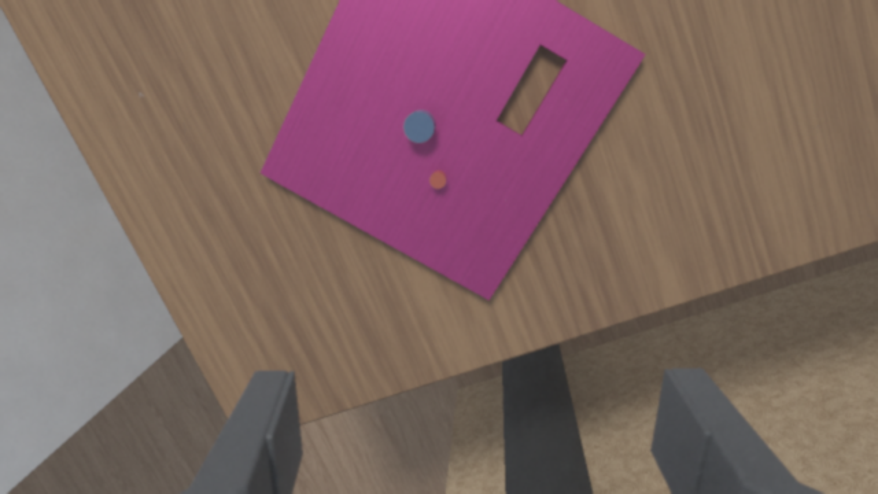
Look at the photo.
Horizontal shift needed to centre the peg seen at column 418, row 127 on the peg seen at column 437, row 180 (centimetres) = 3.2
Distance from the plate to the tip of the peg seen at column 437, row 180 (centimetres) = 0.8
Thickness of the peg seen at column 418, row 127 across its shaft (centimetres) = 1.7
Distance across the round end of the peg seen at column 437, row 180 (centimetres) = 0.9
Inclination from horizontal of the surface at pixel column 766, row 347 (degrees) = 90
